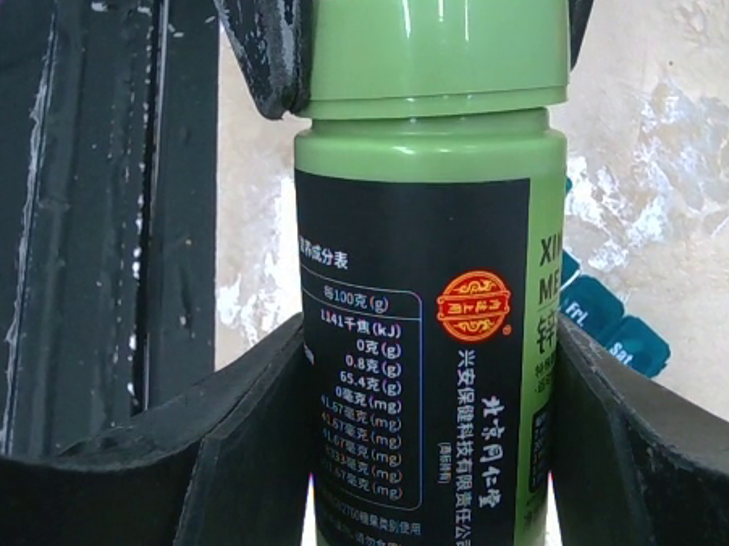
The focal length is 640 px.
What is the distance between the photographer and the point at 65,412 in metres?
0.339

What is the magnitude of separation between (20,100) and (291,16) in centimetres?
36.5

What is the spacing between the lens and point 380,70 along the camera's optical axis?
0.305ft

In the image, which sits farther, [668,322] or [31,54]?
[31,54]

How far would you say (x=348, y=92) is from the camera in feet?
0.316

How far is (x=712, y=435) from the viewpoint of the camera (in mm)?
76

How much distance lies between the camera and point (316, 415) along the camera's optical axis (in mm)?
120

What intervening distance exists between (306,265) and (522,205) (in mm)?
39

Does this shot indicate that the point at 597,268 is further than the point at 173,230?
No

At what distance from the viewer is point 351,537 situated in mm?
118

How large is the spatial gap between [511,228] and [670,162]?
0.947 ft

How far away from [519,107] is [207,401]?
0.064 metres

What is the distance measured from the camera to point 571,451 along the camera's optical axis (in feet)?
0.371

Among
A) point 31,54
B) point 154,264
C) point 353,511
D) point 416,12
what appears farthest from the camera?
point 31,54

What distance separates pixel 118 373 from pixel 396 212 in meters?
0.284

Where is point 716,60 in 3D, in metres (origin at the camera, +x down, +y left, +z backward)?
(-0.128, -0.211, -0.354)

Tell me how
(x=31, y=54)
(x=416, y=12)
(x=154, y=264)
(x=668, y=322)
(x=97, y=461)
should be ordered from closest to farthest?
(x=97, y=461) < (x=416, y=12) < (x=668, y=322) < (x=154, y=264) < (x=31, y=54)

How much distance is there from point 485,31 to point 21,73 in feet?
1.290

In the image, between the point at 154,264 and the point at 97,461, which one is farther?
the point at 154,264

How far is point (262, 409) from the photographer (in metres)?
0.096

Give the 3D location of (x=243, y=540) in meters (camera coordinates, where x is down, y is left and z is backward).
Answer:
(0.035, 0.016, -0.088)

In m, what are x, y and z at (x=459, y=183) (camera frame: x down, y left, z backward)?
(-0.014, -0.014, -0.095)

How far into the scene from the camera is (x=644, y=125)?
34.8 cm
